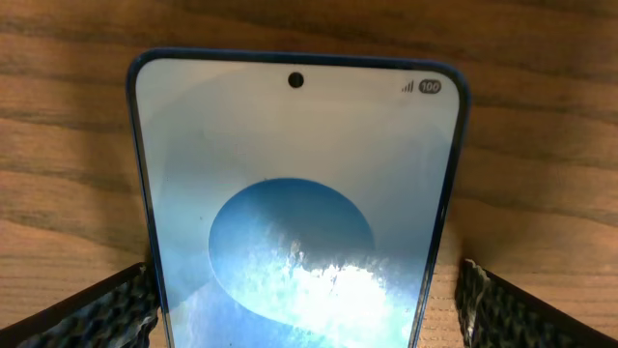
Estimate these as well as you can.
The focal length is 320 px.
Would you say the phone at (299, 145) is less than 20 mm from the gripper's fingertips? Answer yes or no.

No

